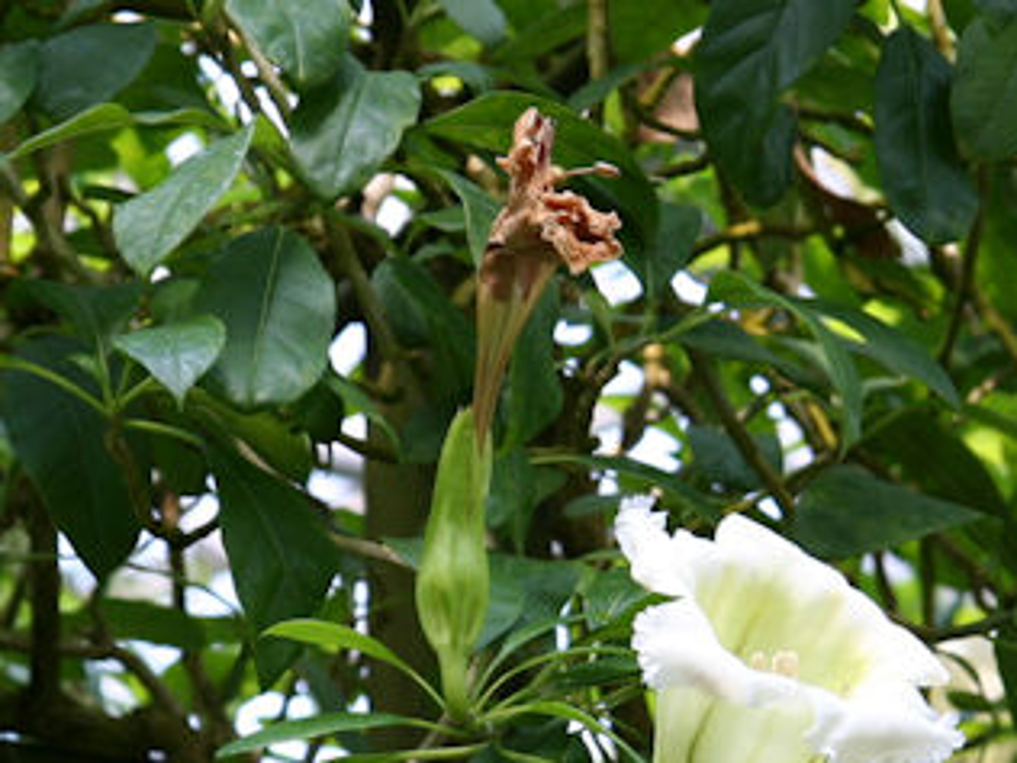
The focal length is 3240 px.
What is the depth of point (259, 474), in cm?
122.7
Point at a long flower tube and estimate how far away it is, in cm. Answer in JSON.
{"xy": [728, 742], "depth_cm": 97.7}
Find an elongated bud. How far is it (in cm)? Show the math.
Position in the image: (455, 558)
Edges: (452, 716), (465, 410)
Size in the image = sqrt((465 - 452)**2 + (716 - 410)**2) = 306 px
Real size ~ 10.0 cm
Distance = focal length * real size / size in the image = 3240 * 10.0 / 306 = 105.9 cm
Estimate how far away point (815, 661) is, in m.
1.042
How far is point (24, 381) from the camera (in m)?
1.269
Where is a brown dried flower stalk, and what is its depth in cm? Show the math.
Position in the image: (532, 249)
Edges: (481, 439), (551, 120)
Size in the image = sqrt((551 - 481)**2 + (439 - 120)**2) = 327 px
Real size ~ 10.4 cm
Distance = focal length * real size / size in the image = 3240 * 10.4 / 327 = 103.0 cm
